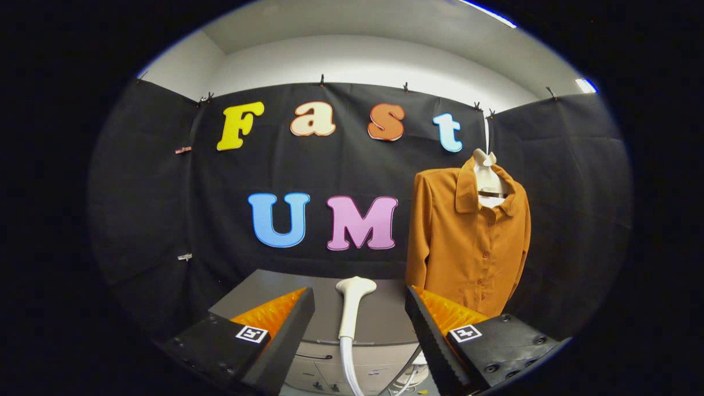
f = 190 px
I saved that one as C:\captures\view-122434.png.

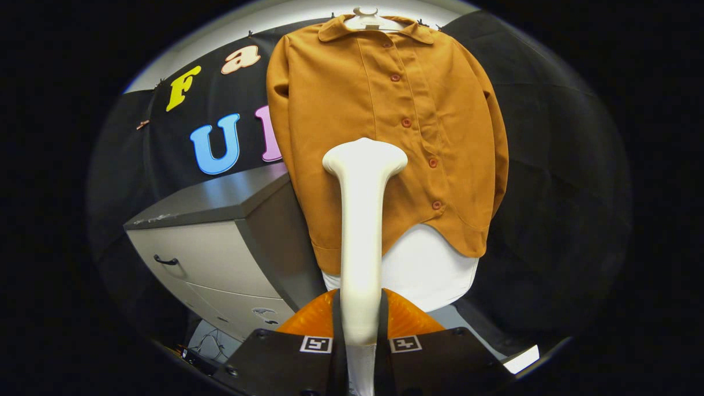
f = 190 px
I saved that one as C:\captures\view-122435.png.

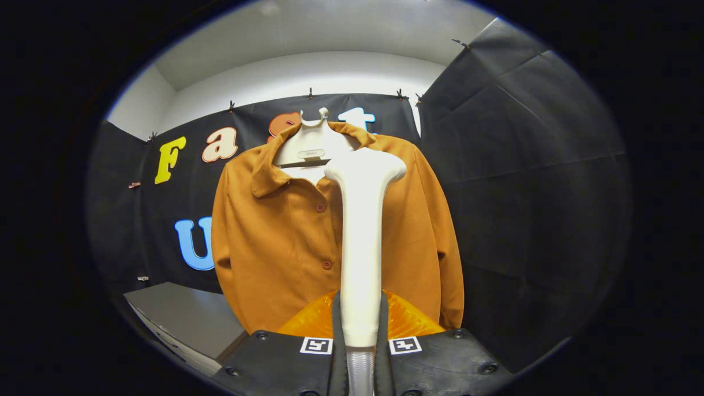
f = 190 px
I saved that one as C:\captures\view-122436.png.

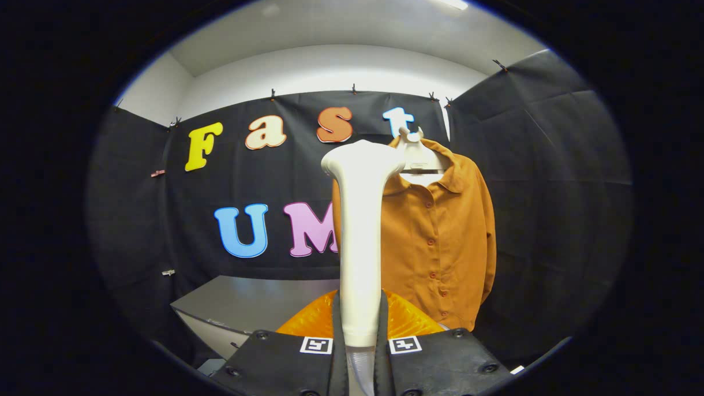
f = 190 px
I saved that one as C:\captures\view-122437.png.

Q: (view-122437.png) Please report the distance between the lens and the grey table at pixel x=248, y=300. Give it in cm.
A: The camera is 39.3 cm from the grey table at pixel x=248, y=300.
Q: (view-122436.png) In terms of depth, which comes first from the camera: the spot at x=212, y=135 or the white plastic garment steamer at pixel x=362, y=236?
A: Going with the white plastic garment steamer at pixel x=362, y=236.
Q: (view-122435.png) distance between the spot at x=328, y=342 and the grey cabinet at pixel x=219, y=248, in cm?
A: The distance is about 21.3 cm.
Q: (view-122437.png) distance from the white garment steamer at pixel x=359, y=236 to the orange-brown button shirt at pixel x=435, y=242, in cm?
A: It comes to 35.3 cm.
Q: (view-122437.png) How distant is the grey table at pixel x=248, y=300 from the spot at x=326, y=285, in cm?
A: Straight line: 24.4 cm.
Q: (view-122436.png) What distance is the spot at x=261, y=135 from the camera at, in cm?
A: The depth is 89.1 cm.
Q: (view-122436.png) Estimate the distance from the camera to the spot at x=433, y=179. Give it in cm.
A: Around 32.9 cm.
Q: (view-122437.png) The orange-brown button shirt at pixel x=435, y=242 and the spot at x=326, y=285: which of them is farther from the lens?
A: The spot at x=326, y=285 is deeper.
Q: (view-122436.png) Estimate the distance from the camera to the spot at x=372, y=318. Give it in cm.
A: 9.5 cm from the camera.
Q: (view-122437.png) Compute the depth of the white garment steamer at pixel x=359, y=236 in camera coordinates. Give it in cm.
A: Looks like 13.0 cm.
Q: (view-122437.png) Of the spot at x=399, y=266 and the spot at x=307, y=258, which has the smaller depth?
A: the spot at x=399, y=266
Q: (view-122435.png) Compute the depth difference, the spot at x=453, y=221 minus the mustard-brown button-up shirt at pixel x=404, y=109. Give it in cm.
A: I'd say 4.3 cm.
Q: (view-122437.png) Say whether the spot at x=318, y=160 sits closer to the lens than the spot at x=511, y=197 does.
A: nope
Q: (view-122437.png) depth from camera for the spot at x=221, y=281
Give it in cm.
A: The camera is 48.1 cm from the spot at x=221, y=281.
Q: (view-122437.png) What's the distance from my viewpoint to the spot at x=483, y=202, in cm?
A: 44.1 cm.
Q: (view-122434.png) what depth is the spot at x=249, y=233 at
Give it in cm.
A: Its depth is about 88.2 cm.
